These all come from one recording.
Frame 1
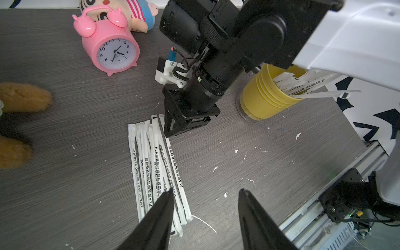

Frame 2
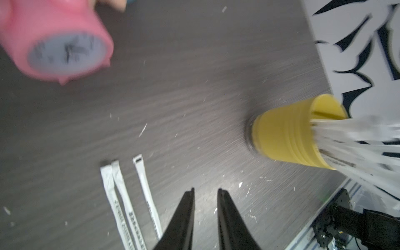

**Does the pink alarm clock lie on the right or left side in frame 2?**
left

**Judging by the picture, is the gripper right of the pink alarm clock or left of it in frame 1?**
right

